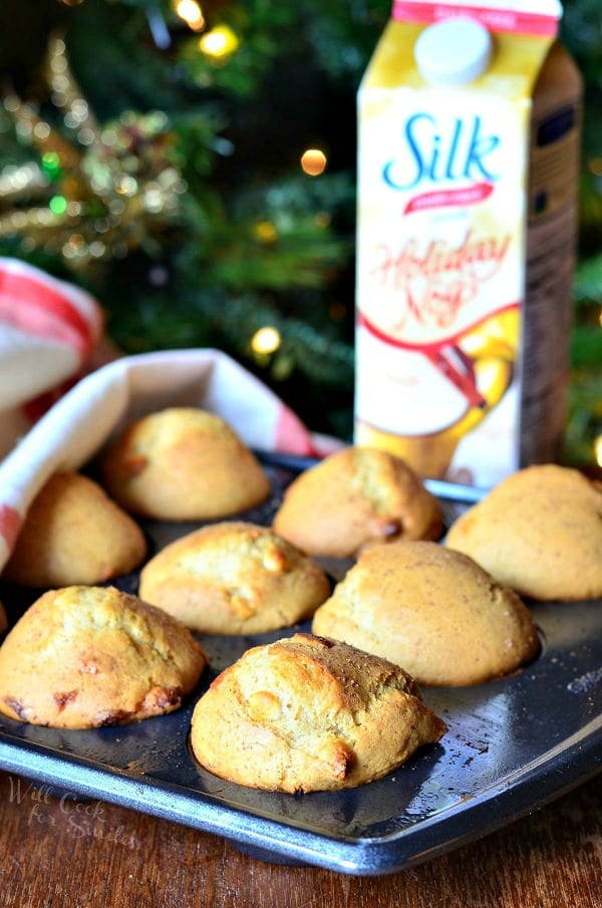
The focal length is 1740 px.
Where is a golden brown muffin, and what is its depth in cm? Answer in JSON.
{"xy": [309, 718], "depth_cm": 54.9}
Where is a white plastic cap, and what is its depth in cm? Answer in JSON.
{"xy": [454, 51], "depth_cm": 68.5}
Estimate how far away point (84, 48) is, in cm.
92.4
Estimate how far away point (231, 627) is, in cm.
63.9
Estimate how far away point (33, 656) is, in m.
0.590
